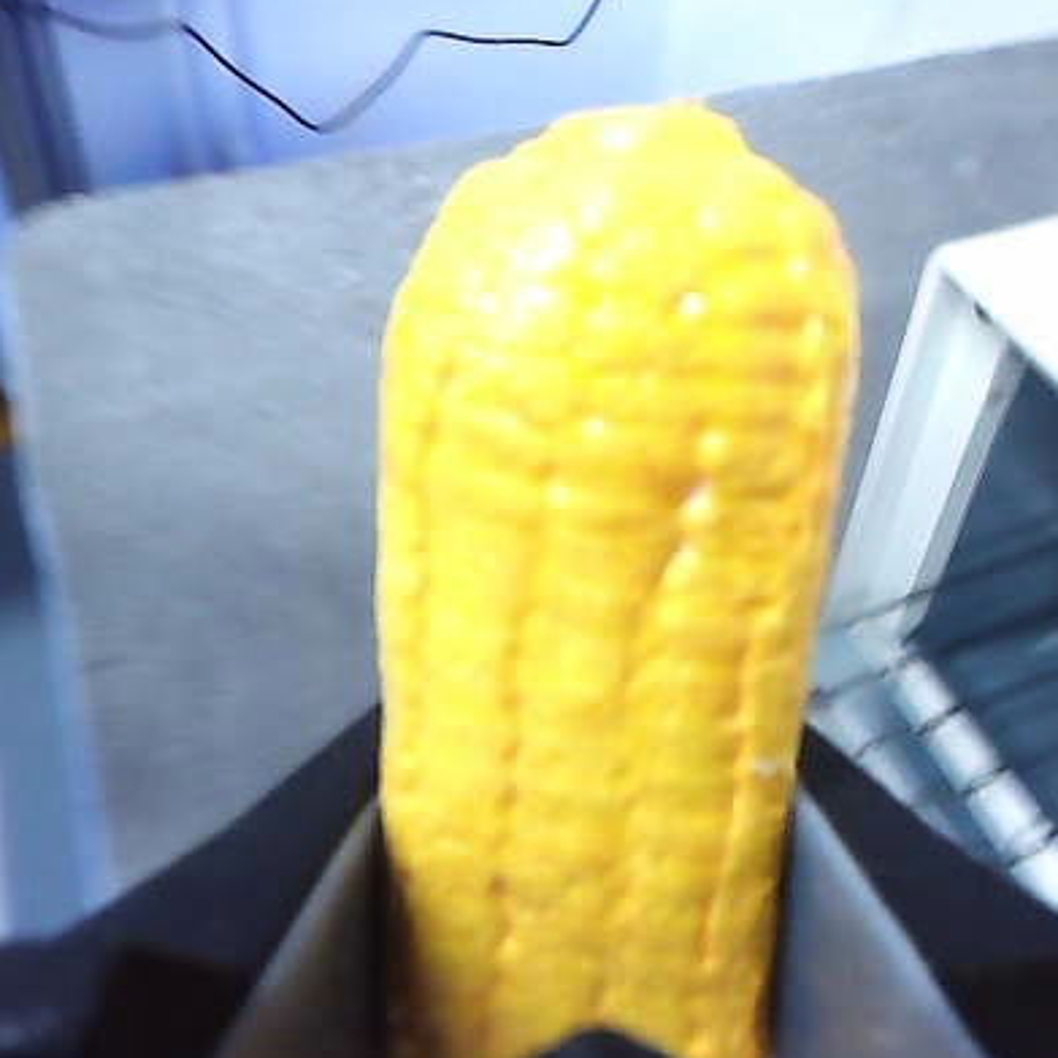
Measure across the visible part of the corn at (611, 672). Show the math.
Real size: about 7.2 cm
Edge pixels: (603, 1026), (625, 109)
Size in pixels = sqrt((625 - 603)^2 + (1026 - 109)^2) = 917 px
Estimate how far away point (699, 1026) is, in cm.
9.9
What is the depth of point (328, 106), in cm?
138.1
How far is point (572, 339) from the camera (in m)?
0.084
